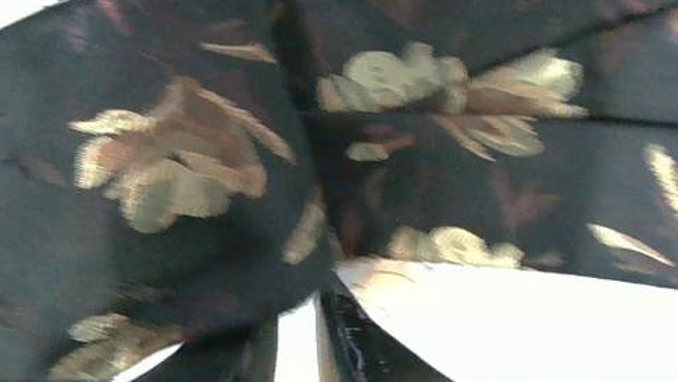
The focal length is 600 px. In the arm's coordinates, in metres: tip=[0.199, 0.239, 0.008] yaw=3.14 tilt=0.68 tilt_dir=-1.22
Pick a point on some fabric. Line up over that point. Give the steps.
Fabric: pixel (543, 81)
Spot straight below the gripper: (303, 280)
Error right in the picture ≈ 0.053 m
Error up in the picture ≈ 0.050 m
Picture right, in the arm's axes = (cos(yaw), sin(yaw)) = (cos(3.14), sin(3.14)) = (-1.000, 0.002)
Picture up, in the arm's axes = (-sin(yaw), cos(yaw)) = (-0.002, -1.000)
Move = error right × picture right + error up × picture up = 0.053 × (-1.000, 0.002) + 0.050 × (-0.002, -1.000) = (-0.053, -0.050) m
Goal = tip + move = (0.199, 0.239) + (-0.053, -0.050) = (0.146, 0.189) m
Length of the move = √((-0.053)² + (-0.050)²) = 0.073 m
Lined up already (within 0.02 m)? 0.073 ≥ 0.02, so no
